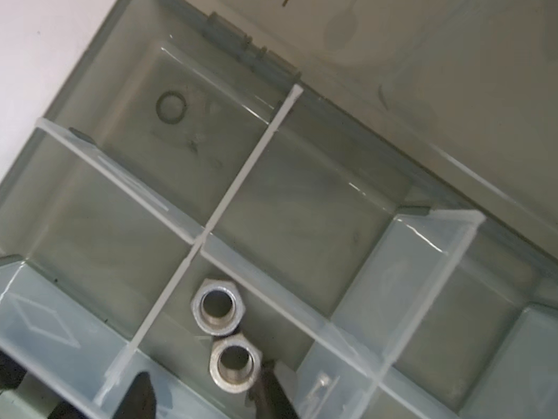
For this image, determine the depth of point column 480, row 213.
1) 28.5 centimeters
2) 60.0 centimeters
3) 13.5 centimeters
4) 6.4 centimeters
3) 13.5 centimeters
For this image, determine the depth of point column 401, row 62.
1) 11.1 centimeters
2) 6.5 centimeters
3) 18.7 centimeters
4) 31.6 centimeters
3) 18.7 centimeters
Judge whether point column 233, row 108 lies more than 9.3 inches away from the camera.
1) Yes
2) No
2) No
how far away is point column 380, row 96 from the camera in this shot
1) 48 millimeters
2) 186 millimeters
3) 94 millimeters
2) 186 millimeters
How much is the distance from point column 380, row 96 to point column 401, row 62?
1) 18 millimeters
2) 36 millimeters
1) 18 millimeters
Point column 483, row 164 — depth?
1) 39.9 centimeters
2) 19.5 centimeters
2) 19.5 centimeters
